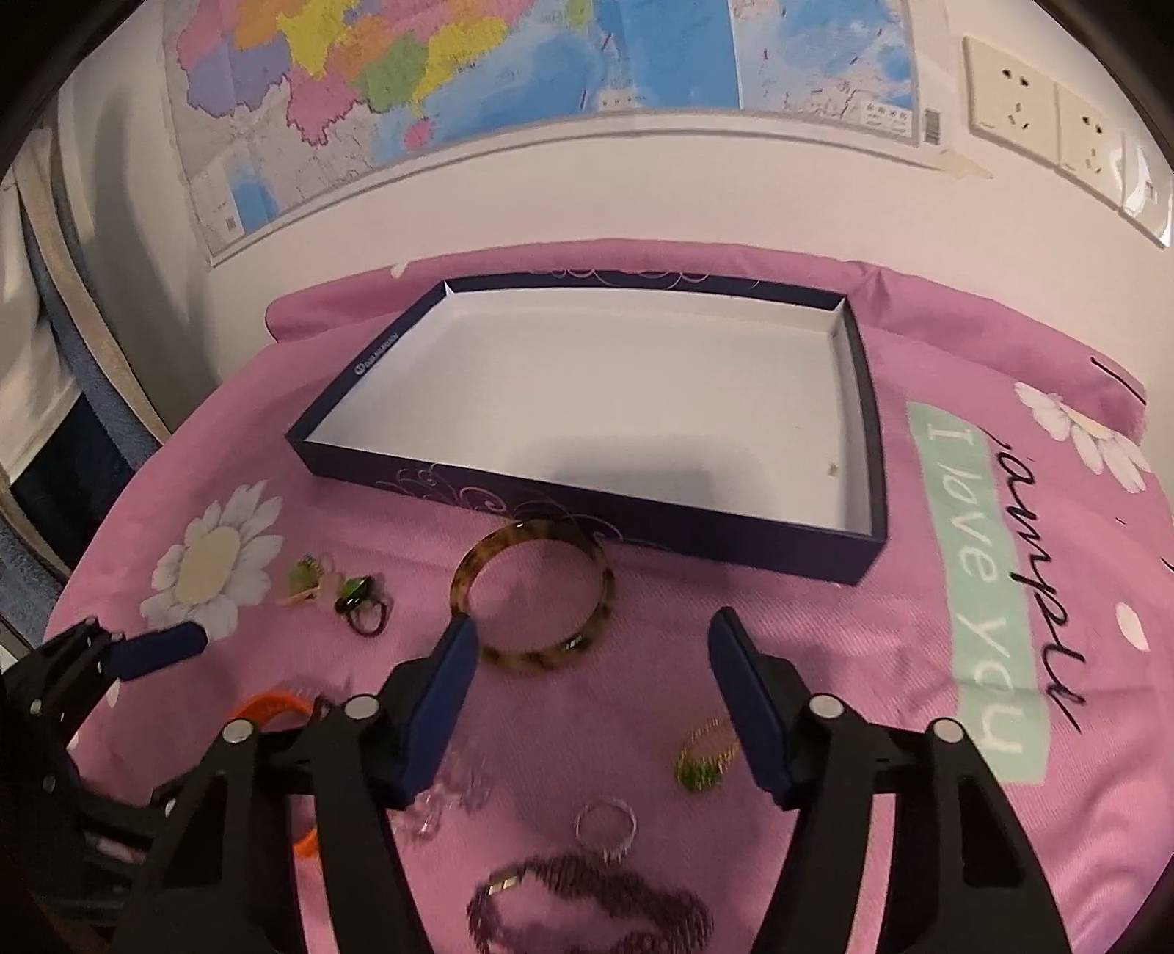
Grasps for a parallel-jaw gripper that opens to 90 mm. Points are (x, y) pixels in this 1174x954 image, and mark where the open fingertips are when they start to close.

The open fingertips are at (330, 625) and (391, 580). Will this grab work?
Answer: Yes

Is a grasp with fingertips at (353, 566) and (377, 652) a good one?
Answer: Yes

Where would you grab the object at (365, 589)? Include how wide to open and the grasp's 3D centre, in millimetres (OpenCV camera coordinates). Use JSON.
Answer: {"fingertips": [[360, 646], [366, 566]], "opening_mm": 40, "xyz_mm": [-95, 40, 169]}

